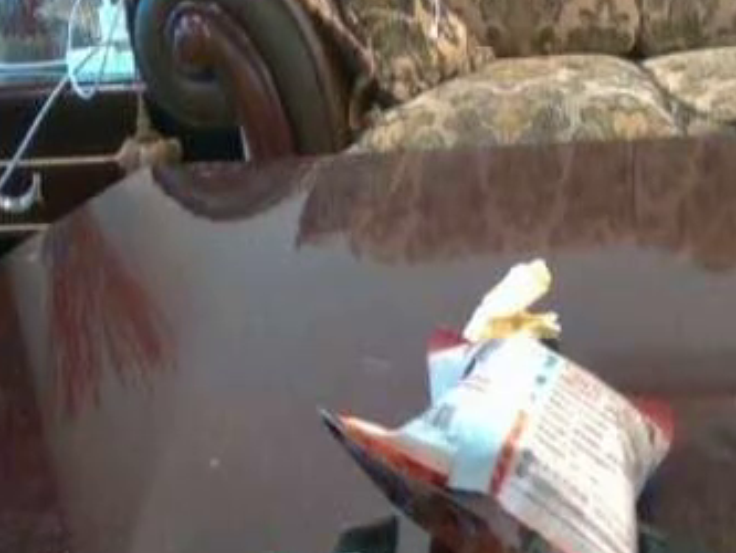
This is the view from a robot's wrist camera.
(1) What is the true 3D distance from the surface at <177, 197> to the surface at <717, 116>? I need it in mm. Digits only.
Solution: 741
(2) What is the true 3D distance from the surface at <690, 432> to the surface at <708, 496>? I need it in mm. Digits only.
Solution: 36
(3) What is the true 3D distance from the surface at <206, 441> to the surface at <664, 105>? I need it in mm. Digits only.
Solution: 977
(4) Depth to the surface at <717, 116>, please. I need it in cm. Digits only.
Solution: 96
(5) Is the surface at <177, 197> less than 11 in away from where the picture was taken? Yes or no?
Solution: No
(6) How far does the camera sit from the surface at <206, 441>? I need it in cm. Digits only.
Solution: 30
